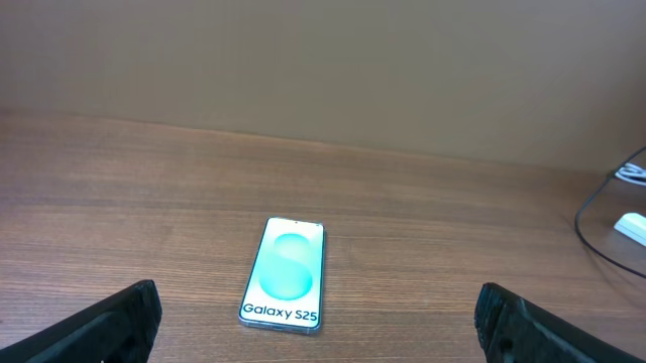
In the left-right direction, the phone is displaced from the claw by 3.7 cm left.
The gripper's remaining advance to be level with the phone is 14.3 cm.
To point right at the phone, the image-frame shift for the gripper is down.
